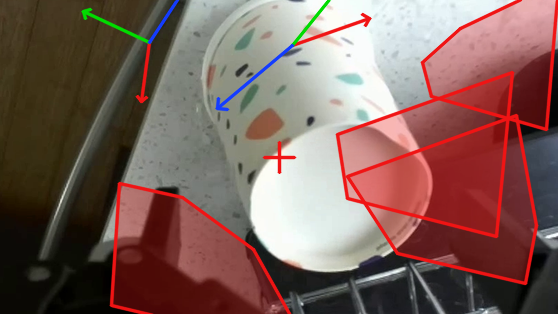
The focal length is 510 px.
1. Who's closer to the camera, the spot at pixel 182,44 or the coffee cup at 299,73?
coffee cup at 299,73
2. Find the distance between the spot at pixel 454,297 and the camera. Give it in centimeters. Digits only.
24.2
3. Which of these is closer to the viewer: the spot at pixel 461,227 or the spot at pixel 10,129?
spot at pixel 461,227
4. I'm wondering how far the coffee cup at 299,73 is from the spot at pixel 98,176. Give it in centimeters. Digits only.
119.4
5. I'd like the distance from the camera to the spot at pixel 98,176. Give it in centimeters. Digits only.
127.7
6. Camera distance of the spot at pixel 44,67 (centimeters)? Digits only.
117.4
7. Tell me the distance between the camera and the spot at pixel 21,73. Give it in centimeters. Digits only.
117.4
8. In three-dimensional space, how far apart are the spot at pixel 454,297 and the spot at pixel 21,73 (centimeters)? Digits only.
119.9
